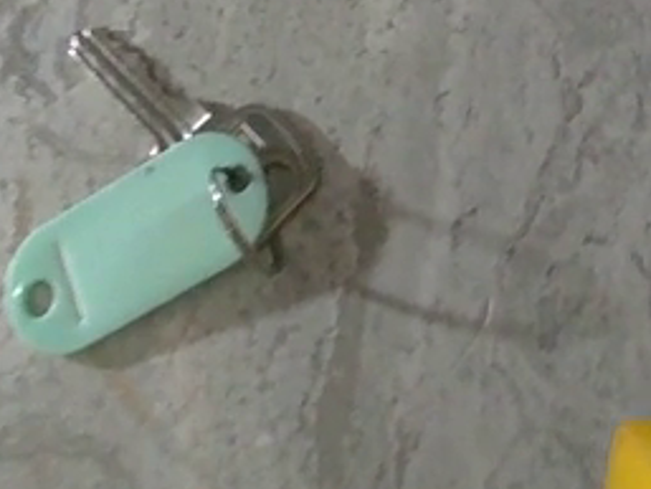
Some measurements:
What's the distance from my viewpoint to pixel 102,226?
From the lens, pixel 102,226 is about 15.5 cm away.
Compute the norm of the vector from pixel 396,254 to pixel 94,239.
The actual distance between pixel 396,254 and pixel 94,239 is close to 4.8 cm.
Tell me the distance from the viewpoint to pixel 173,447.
The camera sees pixel 173,447 at a depth of 15.1 cm.
